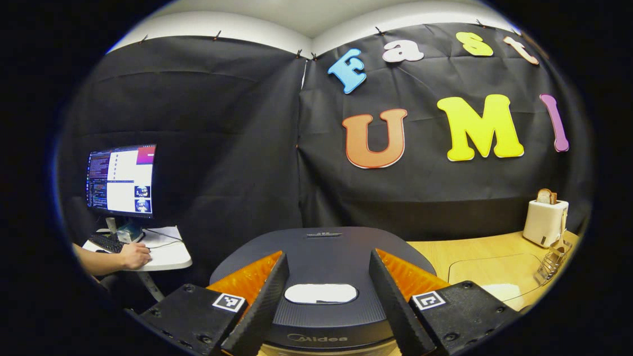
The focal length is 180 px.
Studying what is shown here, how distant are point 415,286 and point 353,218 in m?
0.700

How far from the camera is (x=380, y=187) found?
677 mm

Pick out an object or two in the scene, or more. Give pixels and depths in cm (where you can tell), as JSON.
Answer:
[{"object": "lit monitor", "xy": [121, 181]}, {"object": "pale oval button", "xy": [321, 294], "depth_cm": 11.3}, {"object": "keyboard", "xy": [106, 243]}, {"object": "rice cooker", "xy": [321, 268], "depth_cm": 15.4}]

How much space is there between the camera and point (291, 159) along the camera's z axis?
922 mm

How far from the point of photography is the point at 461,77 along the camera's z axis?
0.434 metres

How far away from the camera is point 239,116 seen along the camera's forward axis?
0.804 metres

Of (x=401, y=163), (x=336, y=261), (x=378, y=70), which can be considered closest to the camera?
(x=336, y=261)

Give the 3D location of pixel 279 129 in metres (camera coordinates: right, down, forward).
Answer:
(-0.199, -0.295, 0.911)

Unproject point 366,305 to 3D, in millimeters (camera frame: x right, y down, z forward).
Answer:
(33, 104, 94)

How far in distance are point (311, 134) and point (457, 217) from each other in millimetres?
801

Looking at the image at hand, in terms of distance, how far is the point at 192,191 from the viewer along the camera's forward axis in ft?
2.263

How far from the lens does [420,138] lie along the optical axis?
23.41 inches

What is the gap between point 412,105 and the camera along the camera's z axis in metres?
0.616

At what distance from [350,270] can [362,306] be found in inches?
2.11

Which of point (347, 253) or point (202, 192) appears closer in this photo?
point (347, 253)

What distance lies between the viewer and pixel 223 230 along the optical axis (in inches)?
29.19

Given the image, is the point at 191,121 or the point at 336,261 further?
the point at 191,121

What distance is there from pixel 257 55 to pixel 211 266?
4.411 feet
